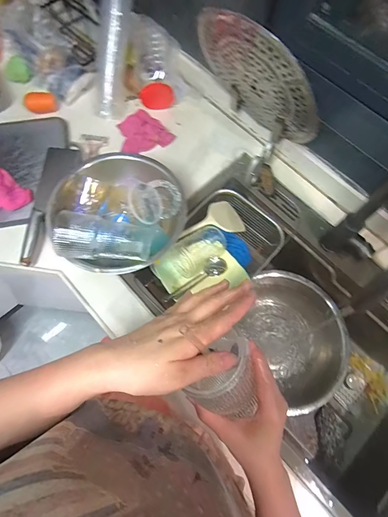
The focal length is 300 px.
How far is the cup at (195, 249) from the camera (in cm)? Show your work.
Opposite edges: (173, 266), (222, 231)
True size across the line of sight: about 14.1 cm
Apparent size = sqrt((222 - 173)^2 + (266 - 231)^2) = 60 px
Distance from the camera = focal length * true size / apparent size = 300 * 14.1 / 60 = 70.5 cm
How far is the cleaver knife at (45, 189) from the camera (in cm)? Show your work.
Opposite edges: (65, 148), (30, 265)
True size across the line of sight: about 28.4 cm
Apparent size = sqrt((65 - 30)^2 + (265 - 148)^2) = 122 px
Distance from the camera = focal length * true size / apparent size = 300 * 28.4 / 122 = 69.8 cm
